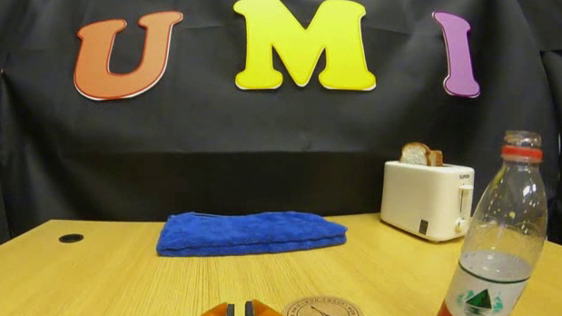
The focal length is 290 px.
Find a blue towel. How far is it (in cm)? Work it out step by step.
Pixel: (199, 233)
Endpoints: (161, 234), (344, 232)
Span in pixels = √((344 - 161)² + (234 - 232)²) = 183 px
Real span ≈ 33.0 cm
Distance = focal length × real span / span in pixels = 290 × 33.0 / 183 = 52.3 cm
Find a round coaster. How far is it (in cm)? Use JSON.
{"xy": [324, 315], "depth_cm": 28.5}
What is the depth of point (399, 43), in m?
0.596
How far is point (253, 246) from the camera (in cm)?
48.0
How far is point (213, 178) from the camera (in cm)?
65.3
